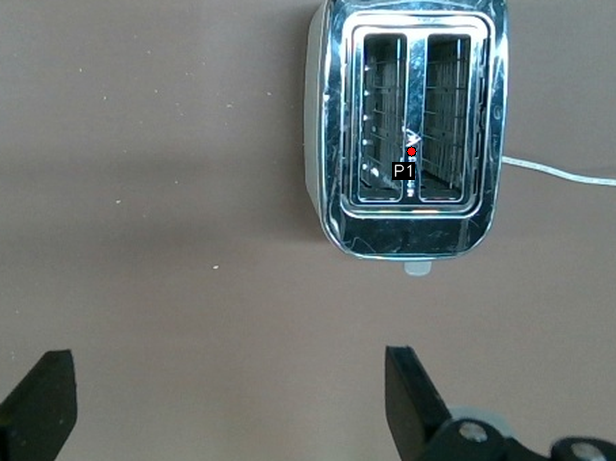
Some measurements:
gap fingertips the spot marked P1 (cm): 32
